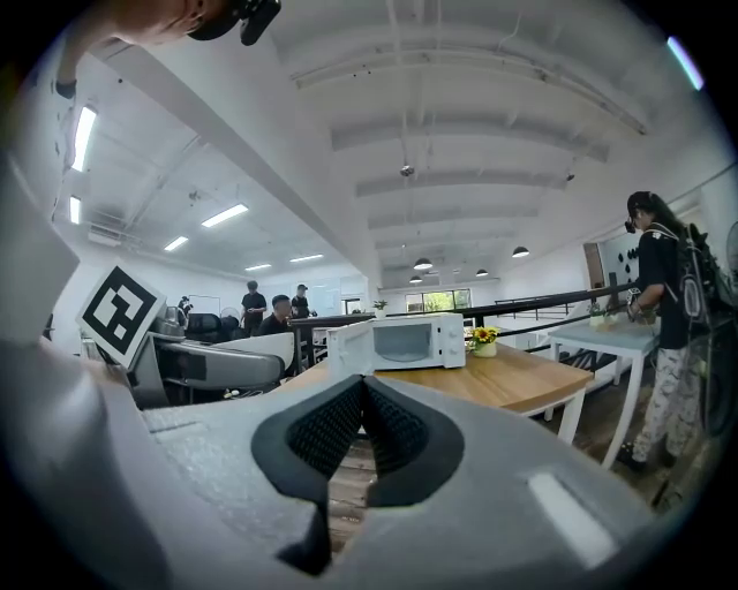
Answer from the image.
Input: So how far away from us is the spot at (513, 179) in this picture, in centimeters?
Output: 279.2 centimeters
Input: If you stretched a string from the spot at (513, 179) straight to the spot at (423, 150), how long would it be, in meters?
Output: 2.337 meters
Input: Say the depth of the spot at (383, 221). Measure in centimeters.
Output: 456.7 centimeters
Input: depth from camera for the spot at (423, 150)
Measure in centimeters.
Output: 240.8 centimeters
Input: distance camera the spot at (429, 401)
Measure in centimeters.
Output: 7.2 centimeters
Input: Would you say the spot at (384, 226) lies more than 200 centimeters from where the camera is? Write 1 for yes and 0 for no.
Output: 1
